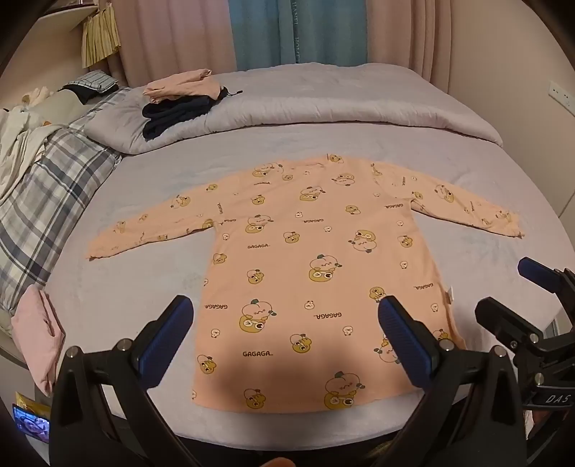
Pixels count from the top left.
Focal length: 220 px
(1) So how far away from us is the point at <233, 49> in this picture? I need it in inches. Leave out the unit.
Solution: 35.4
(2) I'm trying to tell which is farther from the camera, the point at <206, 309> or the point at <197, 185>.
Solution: point at <197, 185>
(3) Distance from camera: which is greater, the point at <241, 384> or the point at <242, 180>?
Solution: point at <242, 180>
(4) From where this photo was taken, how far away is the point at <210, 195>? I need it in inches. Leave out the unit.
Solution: 16.2
